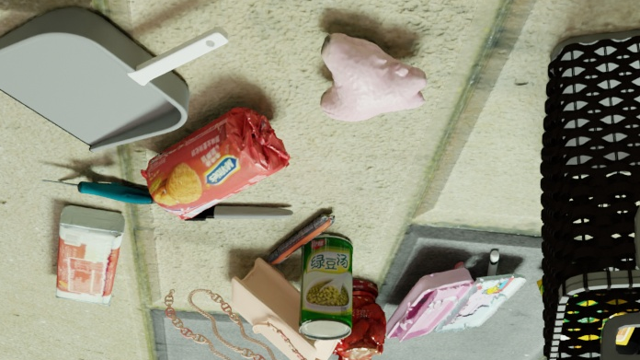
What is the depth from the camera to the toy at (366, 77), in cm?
74.9
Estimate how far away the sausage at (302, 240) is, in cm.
106.0
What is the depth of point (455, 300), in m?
1.15
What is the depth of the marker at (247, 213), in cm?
100.3
